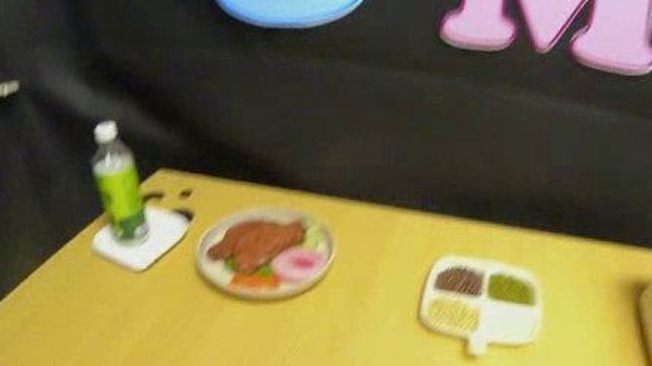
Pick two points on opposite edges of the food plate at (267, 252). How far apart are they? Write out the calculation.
Actual size ≈ 20.9 cm
Opposite edges: (196, 254), (334, 254)
Size in pixels = 334 - 196 = 138 px
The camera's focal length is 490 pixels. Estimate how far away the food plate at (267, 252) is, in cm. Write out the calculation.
Depth = focal length × actual size / size in pixels = 490 × 20.9 / 138 = 74.2 cm
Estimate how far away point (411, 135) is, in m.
0.82
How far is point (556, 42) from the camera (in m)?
0.68
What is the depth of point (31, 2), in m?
0.75
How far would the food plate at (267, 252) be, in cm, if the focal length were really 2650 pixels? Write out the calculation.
Depth = focal length × actual size / size in pixels = 2650 × 20.9 / 138 = 401.3 cm
